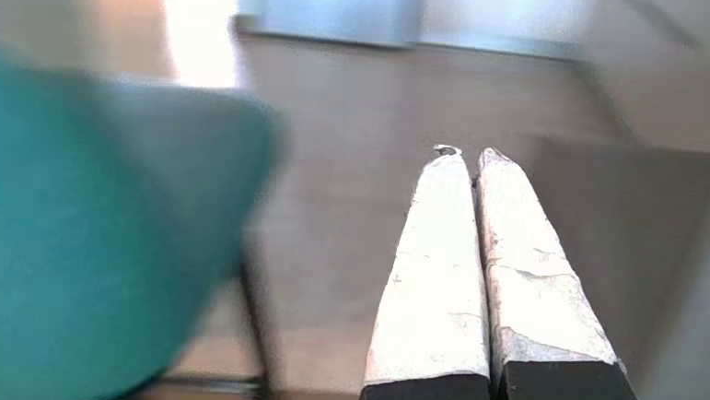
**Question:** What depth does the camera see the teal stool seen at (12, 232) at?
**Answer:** 11.5 inches.

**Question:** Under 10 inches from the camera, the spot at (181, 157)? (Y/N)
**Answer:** N.

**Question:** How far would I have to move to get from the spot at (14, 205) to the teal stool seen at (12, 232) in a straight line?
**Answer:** 0.7 inches.

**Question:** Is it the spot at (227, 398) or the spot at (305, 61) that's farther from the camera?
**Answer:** The spot at (305, 61).

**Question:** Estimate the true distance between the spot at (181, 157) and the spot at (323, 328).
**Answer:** 28.7 inches.

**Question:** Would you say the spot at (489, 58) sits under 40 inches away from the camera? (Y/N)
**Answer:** N.

